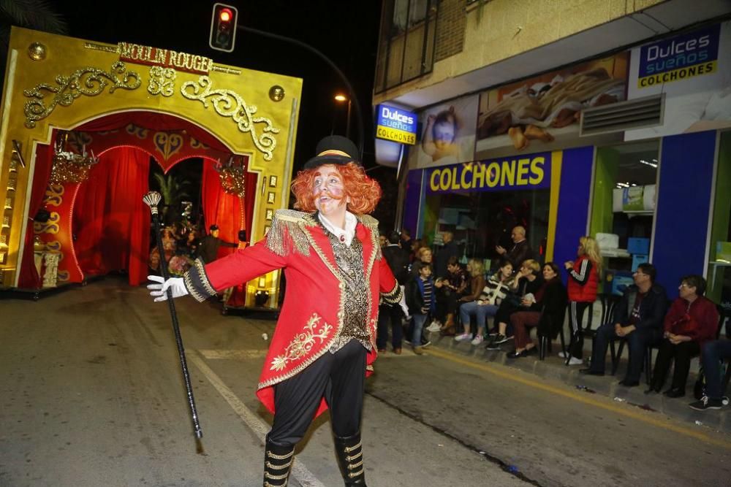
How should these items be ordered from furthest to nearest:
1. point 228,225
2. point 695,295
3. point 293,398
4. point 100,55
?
point 228,225 → point 100,55 → point 695,295 → point 293,398

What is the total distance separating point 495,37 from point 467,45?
804 mm

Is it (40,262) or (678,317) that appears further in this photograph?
(40,262)

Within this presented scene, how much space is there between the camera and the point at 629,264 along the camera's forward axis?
8930 millimetres

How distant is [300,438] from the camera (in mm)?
2670

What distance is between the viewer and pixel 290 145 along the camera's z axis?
10.3m

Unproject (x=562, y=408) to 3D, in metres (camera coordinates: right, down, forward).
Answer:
(2.06, 1.73, 5.64)

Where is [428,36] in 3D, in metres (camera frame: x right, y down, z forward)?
(1.43, -4.75, 12.33)

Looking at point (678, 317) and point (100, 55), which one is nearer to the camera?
point (678, 317)

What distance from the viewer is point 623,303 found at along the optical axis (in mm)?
7188

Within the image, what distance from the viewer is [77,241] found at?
42.7ft

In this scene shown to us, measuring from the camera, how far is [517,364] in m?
7.66

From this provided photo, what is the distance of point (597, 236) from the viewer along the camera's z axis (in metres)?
9.30

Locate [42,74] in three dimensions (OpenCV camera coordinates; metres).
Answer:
(-5.61, -2.94, 9.34)

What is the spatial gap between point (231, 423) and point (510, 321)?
5083mm

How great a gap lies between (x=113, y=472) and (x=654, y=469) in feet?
12.6

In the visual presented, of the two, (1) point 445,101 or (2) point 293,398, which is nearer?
(2) point 293,398

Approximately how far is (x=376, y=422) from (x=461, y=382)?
208 cm

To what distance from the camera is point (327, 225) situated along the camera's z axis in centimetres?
288

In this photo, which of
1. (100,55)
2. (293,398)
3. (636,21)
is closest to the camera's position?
(293,398)

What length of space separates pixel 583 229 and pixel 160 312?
758cm

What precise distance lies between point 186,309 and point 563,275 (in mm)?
6993

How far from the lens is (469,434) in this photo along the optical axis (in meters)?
4.50
